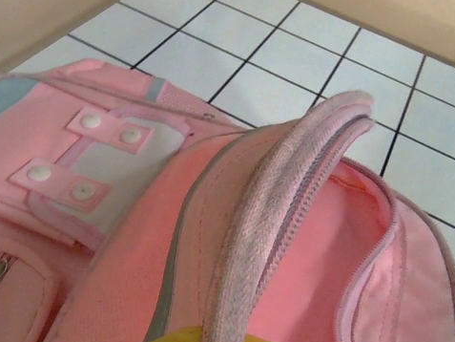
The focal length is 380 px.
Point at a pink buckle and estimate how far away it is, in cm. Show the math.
Position in the image: (56, 182)
Edge pixels: (20, 169), (101, 200)
Size in pixels = √((101 - 20)² + (200 - 169)²) = 87 px
Actual size ≈ 6.5 cm
Depth = focal length × actual size / size in pixels = 380 × 6.5 / 87 = 28.4 cm
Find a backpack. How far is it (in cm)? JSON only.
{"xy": [89, 215], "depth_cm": 26.6}
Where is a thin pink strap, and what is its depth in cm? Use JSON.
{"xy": [281, 189], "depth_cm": 8.0}
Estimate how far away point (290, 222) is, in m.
0.08
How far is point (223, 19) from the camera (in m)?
0.52
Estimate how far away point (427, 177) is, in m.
0.41
